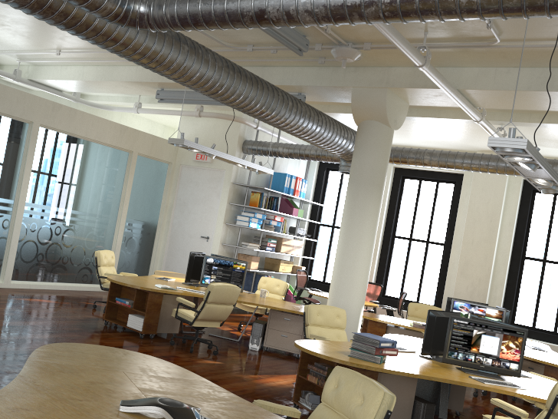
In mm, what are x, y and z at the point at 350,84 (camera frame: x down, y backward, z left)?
(-1833, -10440, -1016)

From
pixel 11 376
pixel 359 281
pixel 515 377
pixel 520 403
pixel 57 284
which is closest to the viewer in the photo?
pixel 11 376

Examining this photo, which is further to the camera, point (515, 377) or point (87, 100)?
point (87, 100)

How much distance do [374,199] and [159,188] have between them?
6.28m

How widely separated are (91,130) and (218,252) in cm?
391

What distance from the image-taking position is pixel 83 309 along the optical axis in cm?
1101

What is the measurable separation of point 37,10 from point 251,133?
991 centimetres

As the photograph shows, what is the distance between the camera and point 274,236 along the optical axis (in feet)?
53.6

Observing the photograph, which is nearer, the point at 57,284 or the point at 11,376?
the point at 11,376

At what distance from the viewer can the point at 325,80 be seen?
34.9ft

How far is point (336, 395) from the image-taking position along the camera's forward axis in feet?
14.9

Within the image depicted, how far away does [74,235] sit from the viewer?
42.7ft

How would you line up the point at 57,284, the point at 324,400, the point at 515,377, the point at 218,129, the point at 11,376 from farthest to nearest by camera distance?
the point at 218,129, the point at 57,284, the point at 515,377, the point at 11,376, the point at 324,400

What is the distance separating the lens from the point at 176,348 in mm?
9491

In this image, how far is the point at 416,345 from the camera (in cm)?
930

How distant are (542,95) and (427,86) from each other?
4.44ft

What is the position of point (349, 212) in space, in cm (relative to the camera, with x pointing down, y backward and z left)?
(5, -1055, -99)

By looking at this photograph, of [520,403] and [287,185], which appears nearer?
[520,403]

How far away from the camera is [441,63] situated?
9.72 m

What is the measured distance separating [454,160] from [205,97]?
4371 millimetres

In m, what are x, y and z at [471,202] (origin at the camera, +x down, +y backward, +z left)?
(-0.17, -16.21, -4.08)

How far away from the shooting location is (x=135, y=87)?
12.8m

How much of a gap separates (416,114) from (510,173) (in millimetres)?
1784
